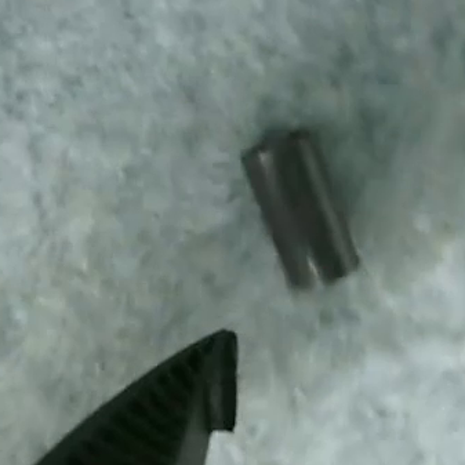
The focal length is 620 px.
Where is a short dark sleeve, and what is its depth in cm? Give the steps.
Pixel: (302, 207)
Edges: (271, 133), (328, 281)
Apparent size = √((328 − 271)² + (281 − 133)²) = 159 px
Real size ≈ 3.8 cm
Distance from the camera = focal length × real size / apparent size = 620 × 3.8 / 159 = 14.8 cm
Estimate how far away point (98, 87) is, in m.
0.144
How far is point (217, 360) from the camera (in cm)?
11.5
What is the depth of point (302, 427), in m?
0.168
